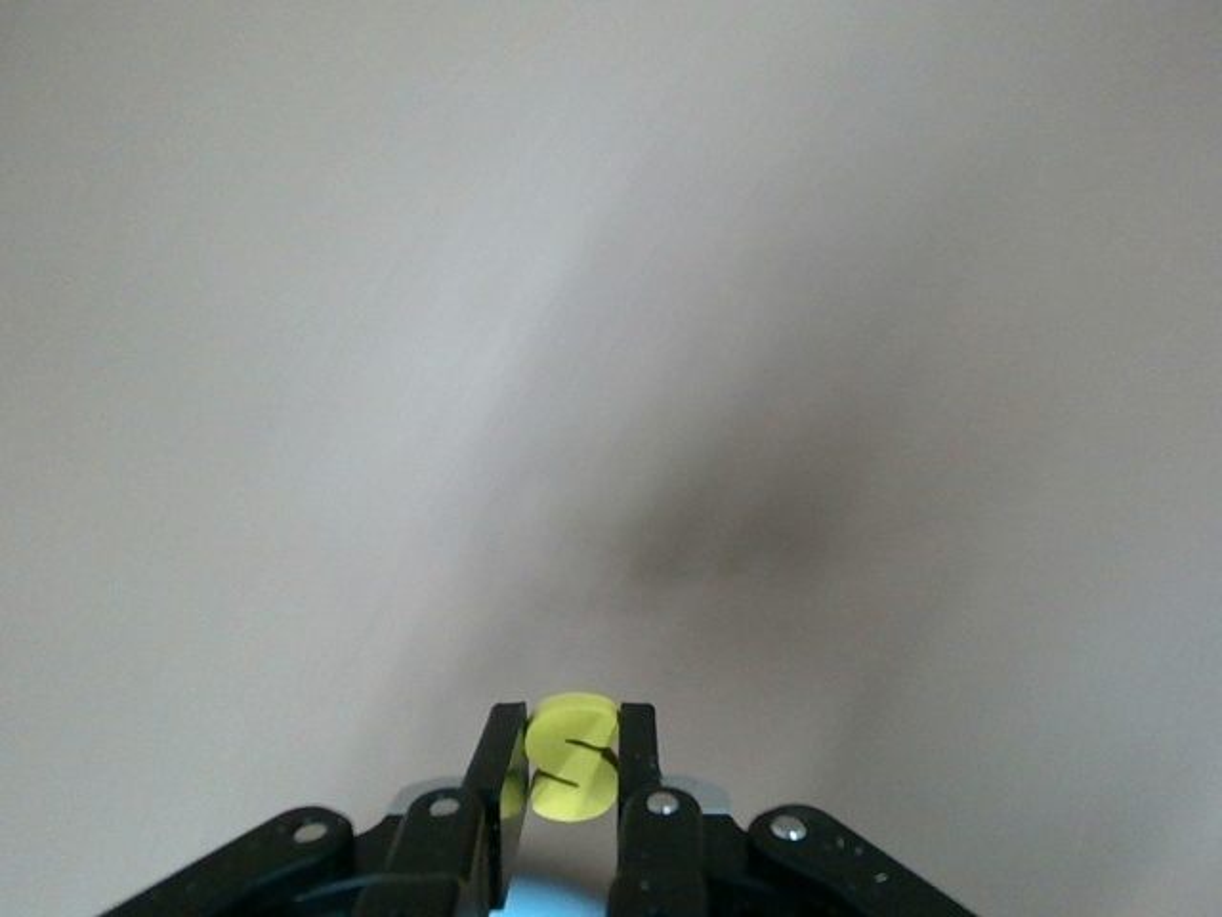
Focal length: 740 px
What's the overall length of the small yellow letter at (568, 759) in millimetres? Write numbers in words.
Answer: Twenty-six millimetres.
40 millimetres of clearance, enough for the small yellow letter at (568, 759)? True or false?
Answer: True.
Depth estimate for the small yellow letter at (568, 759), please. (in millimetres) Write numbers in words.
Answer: One hundred forty-two millimetres.
